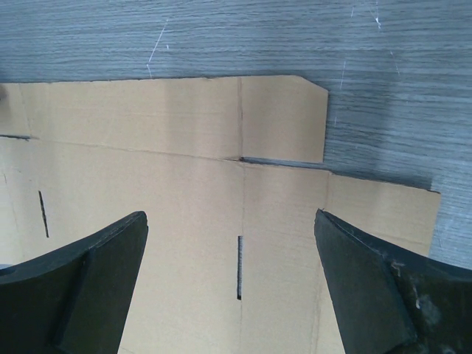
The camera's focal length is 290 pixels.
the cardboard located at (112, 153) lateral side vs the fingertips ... left
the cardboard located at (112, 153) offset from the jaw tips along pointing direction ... 4.4in
